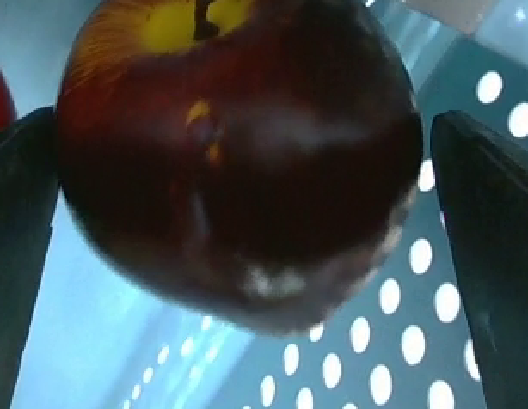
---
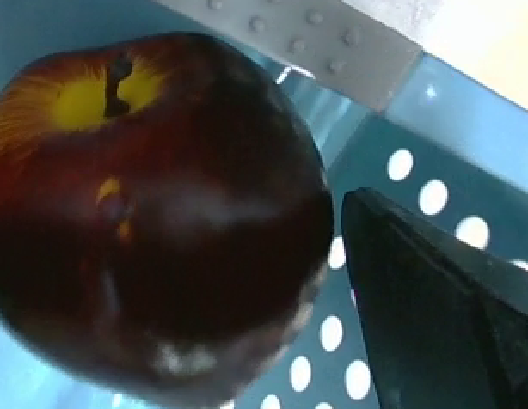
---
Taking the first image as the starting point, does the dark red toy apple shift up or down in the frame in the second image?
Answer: down
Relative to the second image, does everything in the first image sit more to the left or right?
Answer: right
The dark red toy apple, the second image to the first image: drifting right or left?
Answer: right
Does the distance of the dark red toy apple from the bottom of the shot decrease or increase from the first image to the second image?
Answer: decrease
